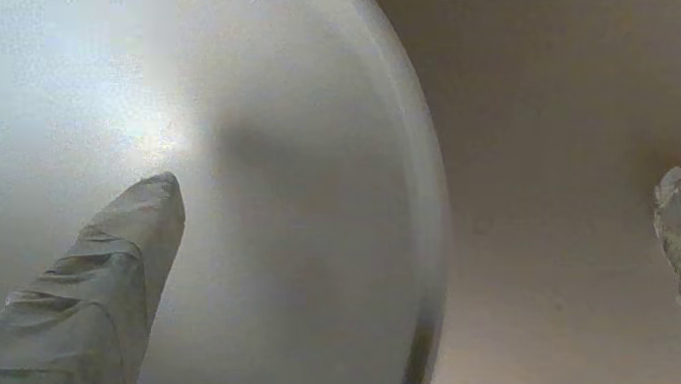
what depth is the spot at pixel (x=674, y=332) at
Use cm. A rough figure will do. That's 12 centimetres.
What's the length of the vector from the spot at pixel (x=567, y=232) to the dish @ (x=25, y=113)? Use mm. Best guess: 116 millimetres.
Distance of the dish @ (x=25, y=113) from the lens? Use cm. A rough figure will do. The depth is 14 centimetres.
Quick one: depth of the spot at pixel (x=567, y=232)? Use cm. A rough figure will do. Somewhere near 13 centimetres.
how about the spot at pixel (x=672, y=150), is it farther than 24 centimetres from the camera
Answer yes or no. no
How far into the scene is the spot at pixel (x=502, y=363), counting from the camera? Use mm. I'd say 131 millimetres.
